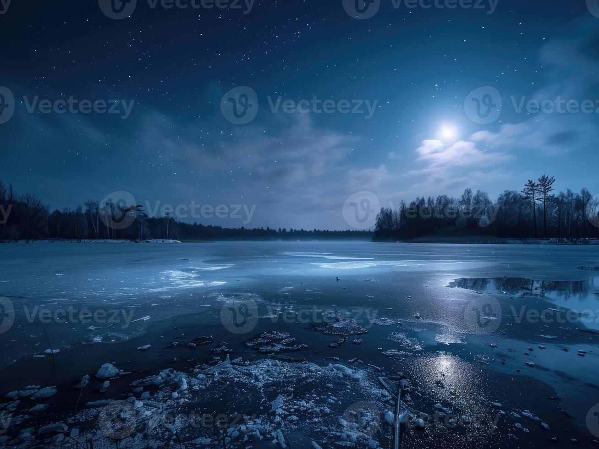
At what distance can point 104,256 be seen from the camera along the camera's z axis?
80.9ft

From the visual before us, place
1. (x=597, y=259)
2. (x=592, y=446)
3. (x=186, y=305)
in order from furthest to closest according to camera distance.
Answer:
(x=597, y=259), (x=186, y=305), (x=592, y=446)

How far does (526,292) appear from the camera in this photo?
794cm

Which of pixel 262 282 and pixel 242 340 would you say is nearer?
pixel 242 340

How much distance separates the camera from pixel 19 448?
7.85 ft

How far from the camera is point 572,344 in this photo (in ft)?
14.1

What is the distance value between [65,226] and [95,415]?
92.3 metres

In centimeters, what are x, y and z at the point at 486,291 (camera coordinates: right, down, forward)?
(598, 215, 822)

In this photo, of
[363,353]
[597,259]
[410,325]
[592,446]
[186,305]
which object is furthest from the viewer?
[597,259]

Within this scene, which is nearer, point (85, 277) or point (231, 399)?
point (231, 399)

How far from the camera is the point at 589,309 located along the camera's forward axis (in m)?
6.16

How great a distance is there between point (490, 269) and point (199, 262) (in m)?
17.6

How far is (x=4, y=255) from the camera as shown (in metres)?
23.2

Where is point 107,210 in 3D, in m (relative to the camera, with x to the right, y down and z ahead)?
(-55.70, -4.01, 80.67)

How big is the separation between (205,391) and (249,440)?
40.5 inches

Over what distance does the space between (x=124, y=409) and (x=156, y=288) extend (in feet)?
23.2

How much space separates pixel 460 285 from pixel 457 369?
661cm

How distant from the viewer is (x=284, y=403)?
2.99 meters

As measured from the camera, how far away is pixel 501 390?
10.0ft

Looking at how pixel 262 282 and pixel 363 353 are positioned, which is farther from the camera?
pixel 262 282

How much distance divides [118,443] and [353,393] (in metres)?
2.34

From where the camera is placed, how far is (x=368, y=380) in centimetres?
340

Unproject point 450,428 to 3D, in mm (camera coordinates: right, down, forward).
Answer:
(1450, 1959, 2490)
